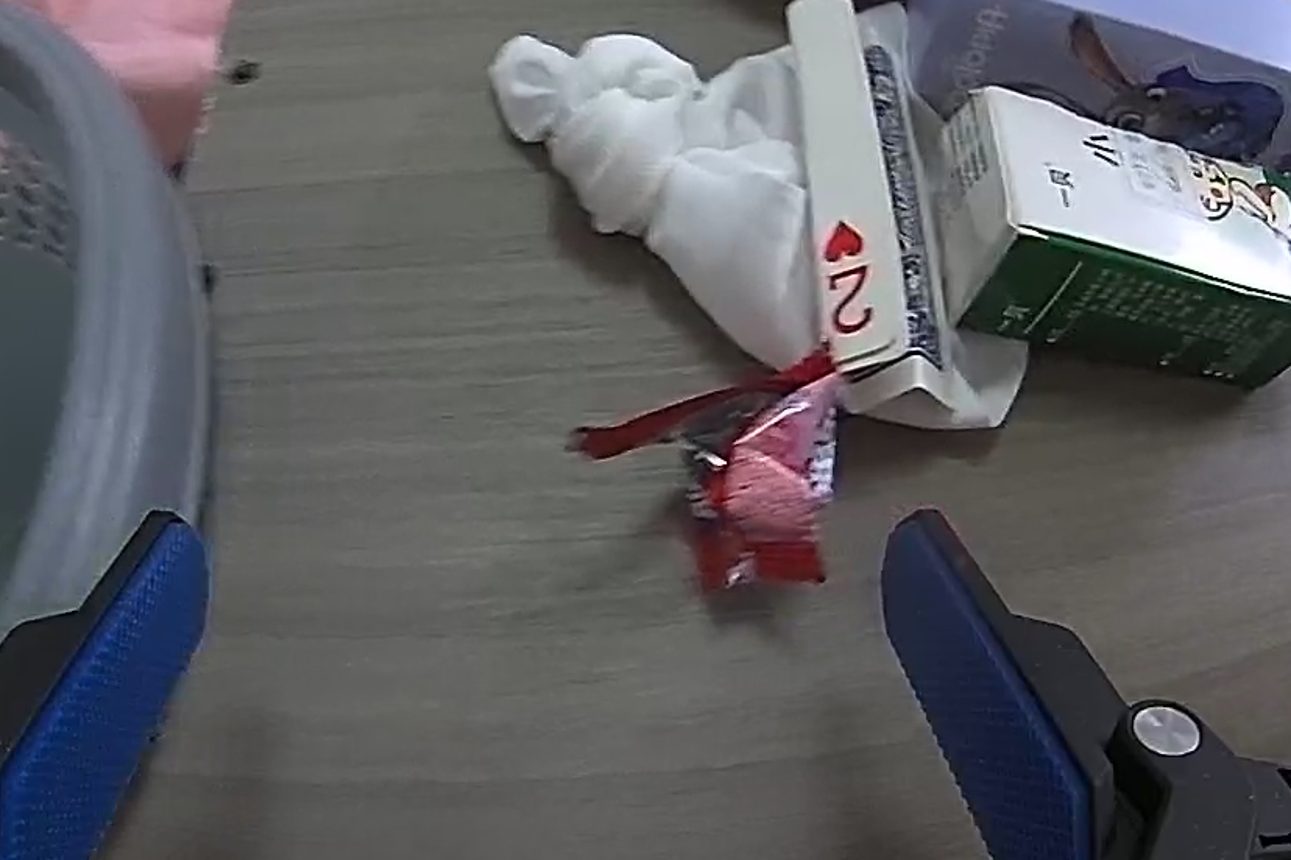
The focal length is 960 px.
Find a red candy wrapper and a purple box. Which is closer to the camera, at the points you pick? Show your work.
Red candy wrapper: at (760, 479), depth ≈ 13.3 cm
Purple box: at (1165, 58), depth ≈ 16.0 cm
Compare the depths: 13.3 < 16.0
Closer: red candy wrapper
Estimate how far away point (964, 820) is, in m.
0.12
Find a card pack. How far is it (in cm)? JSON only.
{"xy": [861, 198], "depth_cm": 15.4}
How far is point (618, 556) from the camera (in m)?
0.15
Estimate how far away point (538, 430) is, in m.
0.16
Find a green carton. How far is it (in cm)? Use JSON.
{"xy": [1134, 229], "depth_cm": 14.3}
